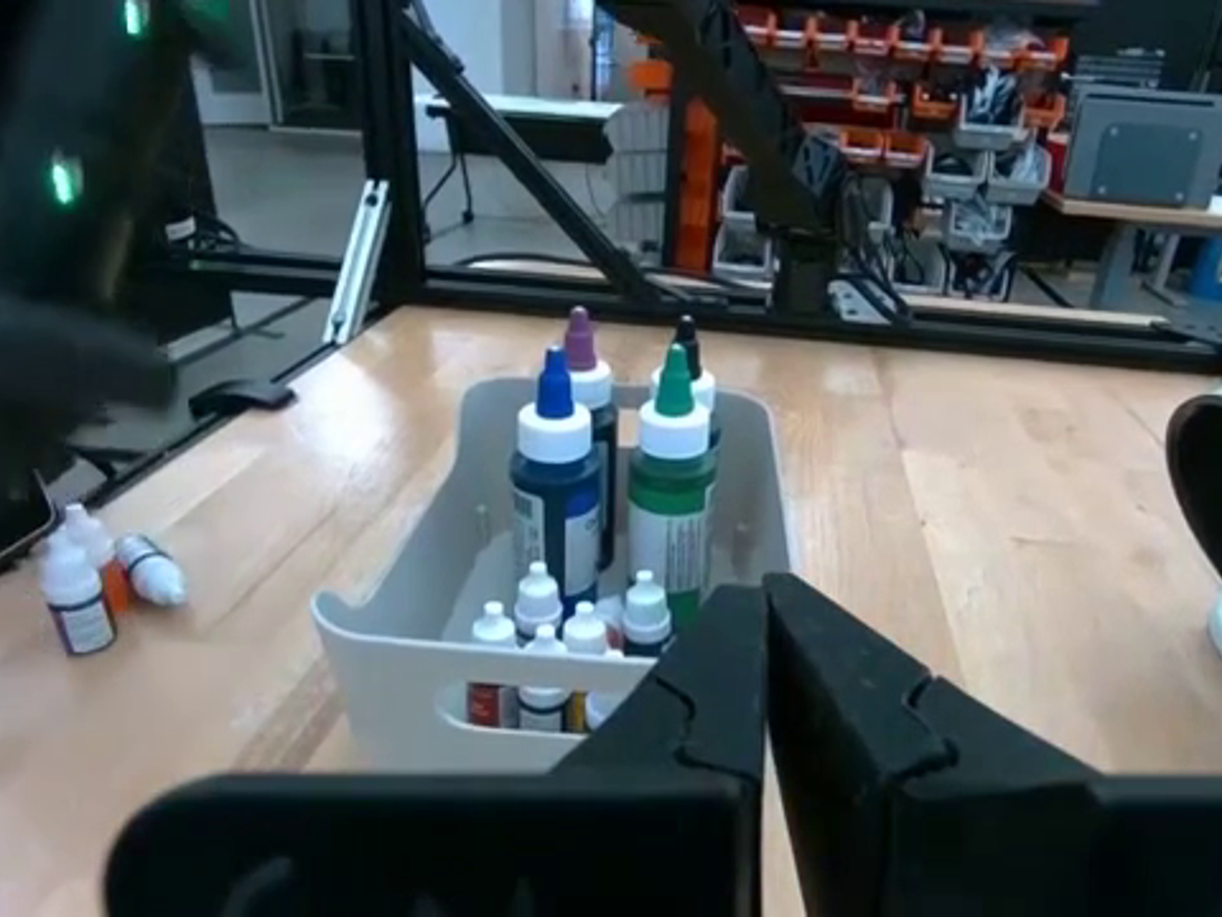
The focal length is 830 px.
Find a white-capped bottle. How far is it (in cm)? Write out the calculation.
Position in the image: (70, 576)
Endpoints: (55, 536), (93, 650)
Span in the image = √((93 - 55)² + (650 - 536)²) = 120 px
Real span ≈ 4.6 cm
Depth = focal length × real span / span in the image = 830 × 4.6 / 120 = 31.8 cm
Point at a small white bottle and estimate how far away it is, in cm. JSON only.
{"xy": [543, 701], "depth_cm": 22.6}
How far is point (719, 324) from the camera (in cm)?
71.6
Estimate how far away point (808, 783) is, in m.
0.082
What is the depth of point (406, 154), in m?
0.685
